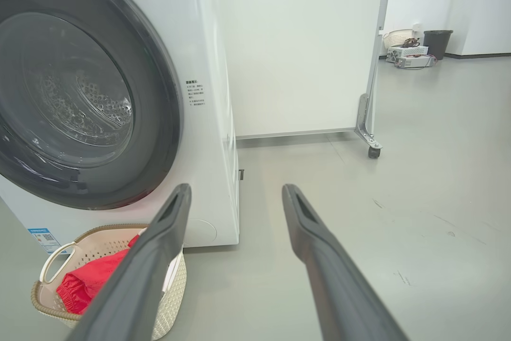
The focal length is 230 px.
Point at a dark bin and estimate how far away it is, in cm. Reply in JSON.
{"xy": [435, 37], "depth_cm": 232.9}
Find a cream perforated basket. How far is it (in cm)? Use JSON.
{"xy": [106, 239], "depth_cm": 57.9}
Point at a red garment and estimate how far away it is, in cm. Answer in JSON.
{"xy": [82, 283], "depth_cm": 47.8}
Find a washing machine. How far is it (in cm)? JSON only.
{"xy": [81, 81], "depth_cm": 44.0}
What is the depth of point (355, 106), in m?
0.997
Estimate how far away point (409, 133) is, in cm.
109.4
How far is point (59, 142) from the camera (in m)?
0.512
